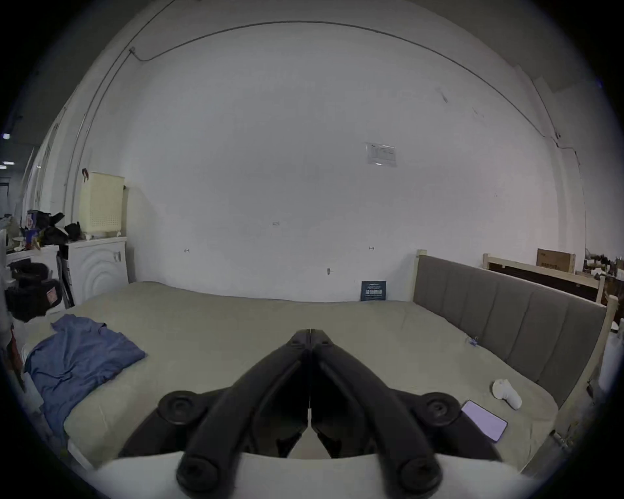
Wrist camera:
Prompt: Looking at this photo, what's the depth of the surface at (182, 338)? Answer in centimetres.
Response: 54.2cm, roughly.

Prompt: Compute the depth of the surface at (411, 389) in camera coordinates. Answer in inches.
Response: Roughly 14.8in from the viewpoint.

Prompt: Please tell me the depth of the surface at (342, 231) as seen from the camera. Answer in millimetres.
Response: 1135mm, roughly.

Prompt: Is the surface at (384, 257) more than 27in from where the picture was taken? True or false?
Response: True

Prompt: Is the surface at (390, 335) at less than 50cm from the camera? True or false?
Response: False

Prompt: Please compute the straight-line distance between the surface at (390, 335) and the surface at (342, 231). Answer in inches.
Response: The distance is about 26.3in.

